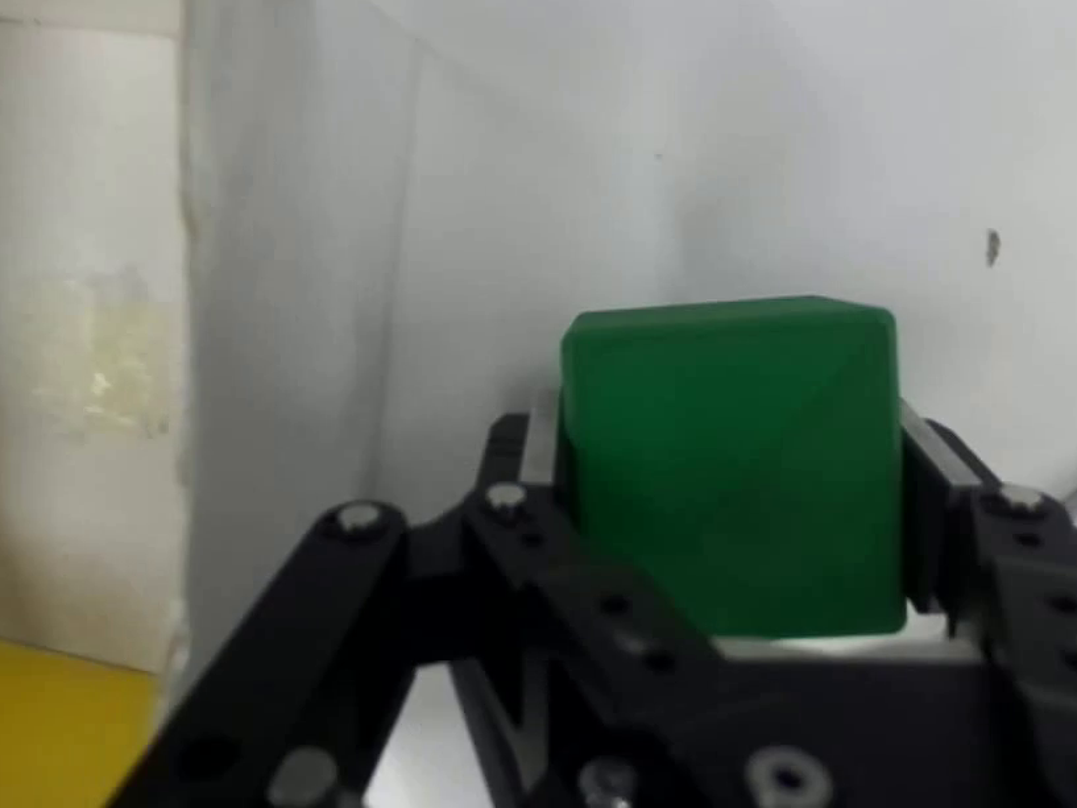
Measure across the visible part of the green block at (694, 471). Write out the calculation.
Physical size ≈ 5.1 cm
Edge pixels: (578, 477), (899, 462)
Size in the image = √((899 − 578)² + (477 − 462)²) = 321 px
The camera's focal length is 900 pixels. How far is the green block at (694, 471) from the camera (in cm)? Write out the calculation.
Depth = focal length × physical size ÷ size in the image = 900 × 5.1 ÷ 321 = 14.3 cm
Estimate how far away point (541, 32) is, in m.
0.216
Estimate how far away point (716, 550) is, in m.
0.146
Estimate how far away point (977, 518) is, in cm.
11.9
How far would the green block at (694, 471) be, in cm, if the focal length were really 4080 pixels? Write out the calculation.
Depth = focal length × physical size ÷ size in the image = 4080 × 5.1 ÷ 321 = 64.8 cm
